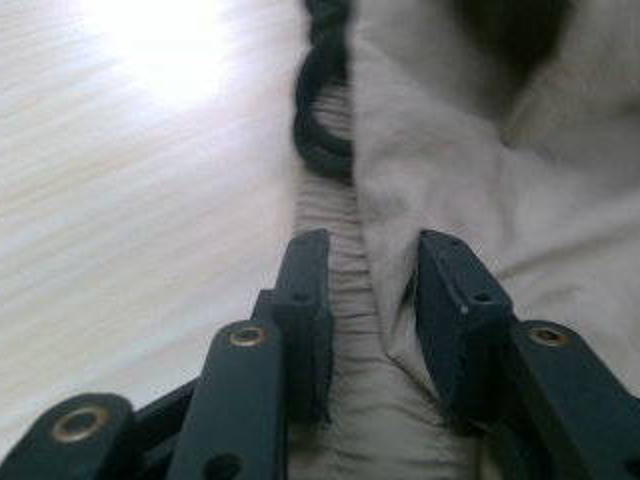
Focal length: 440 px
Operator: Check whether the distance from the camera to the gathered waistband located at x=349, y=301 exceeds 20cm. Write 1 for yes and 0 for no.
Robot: 0
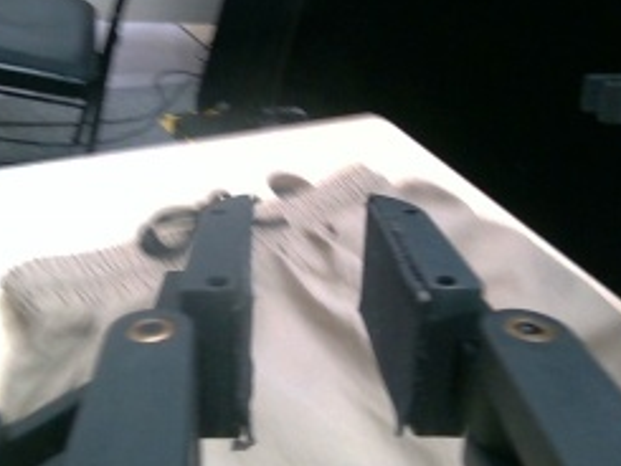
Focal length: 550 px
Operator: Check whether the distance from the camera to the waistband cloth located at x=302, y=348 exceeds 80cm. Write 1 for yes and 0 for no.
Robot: 0
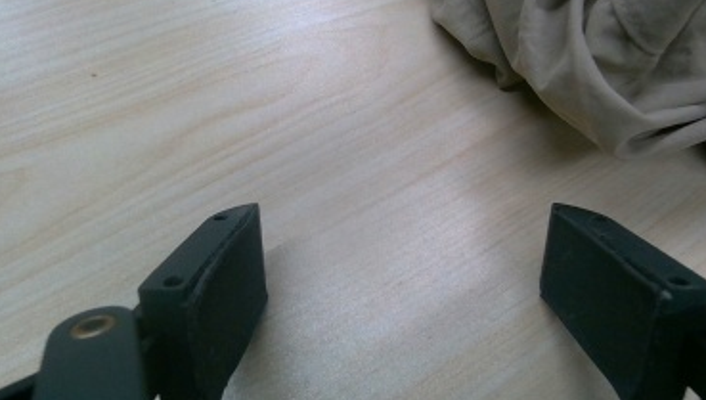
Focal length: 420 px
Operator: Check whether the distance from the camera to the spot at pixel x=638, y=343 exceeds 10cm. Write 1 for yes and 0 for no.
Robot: 0
